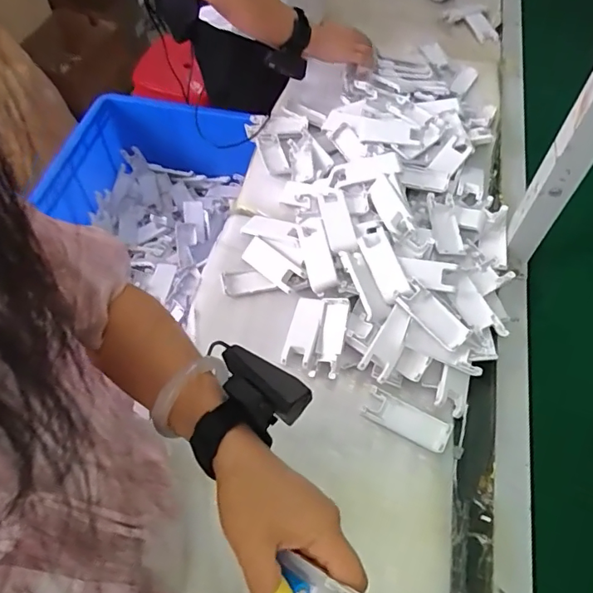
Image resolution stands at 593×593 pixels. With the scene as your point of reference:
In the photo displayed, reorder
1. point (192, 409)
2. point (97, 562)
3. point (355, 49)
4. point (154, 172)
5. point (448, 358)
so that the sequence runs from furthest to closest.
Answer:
1. point (154, 172)
2. point (355, 49)
3. point (448, 358)
4. point (192, 409)
5. point (97, 562)

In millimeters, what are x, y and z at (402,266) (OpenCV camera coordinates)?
(138, -40, 647)

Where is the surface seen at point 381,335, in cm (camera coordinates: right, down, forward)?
(10.7, 5.0, 62.4)

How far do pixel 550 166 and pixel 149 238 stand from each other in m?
0.706

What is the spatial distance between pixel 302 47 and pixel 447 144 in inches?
11.51

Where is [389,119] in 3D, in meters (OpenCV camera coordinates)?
(0.154, -0.294, 0.821)

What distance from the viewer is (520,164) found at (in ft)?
2.692

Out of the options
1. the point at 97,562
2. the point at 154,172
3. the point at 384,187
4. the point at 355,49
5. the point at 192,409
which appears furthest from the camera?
the point at 154,172

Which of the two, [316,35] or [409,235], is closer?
[409,235]

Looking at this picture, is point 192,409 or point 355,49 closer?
point 192,409

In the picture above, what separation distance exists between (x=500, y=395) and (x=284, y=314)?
0.977 feet

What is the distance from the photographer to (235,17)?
842 millimetres

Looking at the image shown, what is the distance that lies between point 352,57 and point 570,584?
2.918ft

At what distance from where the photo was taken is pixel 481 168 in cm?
80.3

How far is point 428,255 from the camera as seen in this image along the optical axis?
0.671 m

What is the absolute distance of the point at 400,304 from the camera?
62.8 centimetres

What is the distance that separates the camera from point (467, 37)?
102.9cm

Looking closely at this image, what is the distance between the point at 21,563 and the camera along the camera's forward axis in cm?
25.9

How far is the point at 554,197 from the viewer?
617 mm

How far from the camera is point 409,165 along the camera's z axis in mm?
763

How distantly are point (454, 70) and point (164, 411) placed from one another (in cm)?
86.6

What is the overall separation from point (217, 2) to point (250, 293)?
1.708ft

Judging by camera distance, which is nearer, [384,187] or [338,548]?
[338,548]
